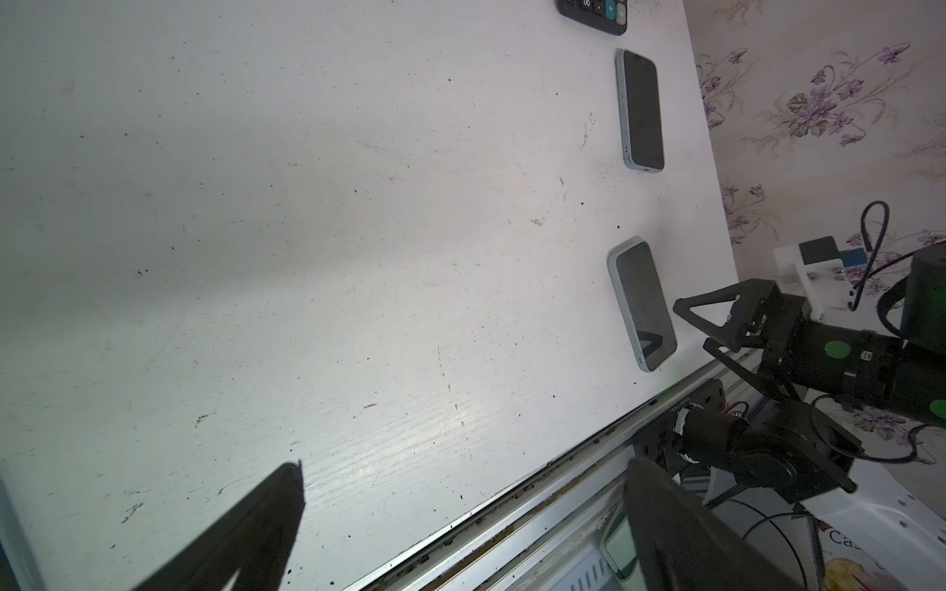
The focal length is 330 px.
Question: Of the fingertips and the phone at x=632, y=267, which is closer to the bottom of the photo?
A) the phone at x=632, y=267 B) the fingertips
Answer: B) the fingertips

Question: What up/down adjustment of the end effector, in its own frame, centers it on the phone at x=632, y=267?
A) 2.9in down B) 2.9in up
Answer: A) 2.9in down

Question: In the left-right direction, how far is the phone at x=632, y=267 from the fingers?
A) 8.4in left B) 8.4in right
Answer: B) 8.4in right

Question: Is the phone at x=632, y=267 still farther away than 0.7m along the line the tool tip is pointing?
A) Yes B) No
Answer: B) No

